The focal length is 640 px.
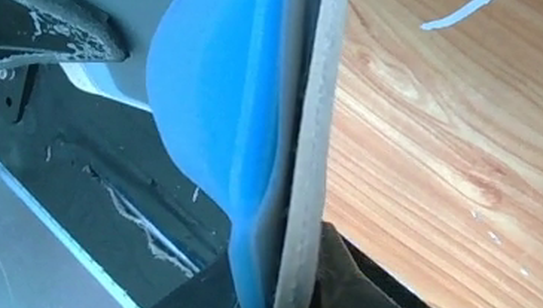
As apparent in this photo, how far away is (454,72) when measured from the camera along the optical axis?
0.774 ft

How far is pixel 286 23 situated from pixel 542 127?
0.523ft

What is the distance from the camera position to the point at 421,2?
238 mm

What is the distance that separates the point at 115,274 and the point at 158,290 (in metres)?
0.036

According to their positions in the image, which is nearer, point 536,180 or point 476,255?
point 536,180

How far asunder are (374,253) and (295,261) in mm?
190

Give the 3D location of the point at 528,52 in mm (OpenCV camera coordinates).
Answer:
(91, -35, 217)

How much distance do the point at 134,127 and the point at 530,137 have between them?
0.211m

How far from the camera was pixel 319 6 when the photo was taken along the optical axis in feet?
0.311

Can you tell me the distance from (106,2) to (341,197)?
15.6cm

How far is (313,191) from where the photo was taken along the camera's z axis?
0.301 ft

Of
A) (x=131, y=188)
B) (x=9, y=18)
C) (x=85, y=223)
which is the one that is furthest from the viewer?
(x=85, y=223)

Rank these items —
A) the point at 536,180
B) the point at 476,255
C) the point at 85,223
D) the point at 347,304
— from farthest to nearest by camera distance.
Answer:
the point at 85,223 → the point at 476,255 → the point at 536,180 → the point at 347,304

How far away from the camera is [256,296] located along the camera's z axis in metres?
0.091

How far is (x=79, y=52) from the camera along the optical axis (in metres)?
0.163

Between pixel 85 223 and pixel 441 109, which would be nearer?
pixel 441 109

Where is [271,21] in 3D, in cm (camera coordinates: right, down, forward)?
(0.0, -1.9, 9.1)

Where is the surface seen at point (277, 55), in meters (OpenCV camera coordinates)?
(0.001, -0.014, 0.091)

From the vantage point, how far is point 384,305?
9.0 cm

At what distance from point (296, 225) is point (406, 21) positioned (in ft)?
0.563

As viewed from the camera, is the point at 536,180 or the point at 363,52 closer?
the point at 536,180

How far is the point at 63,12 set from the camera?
0.494ft

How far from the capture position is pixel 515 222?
9.15 inches
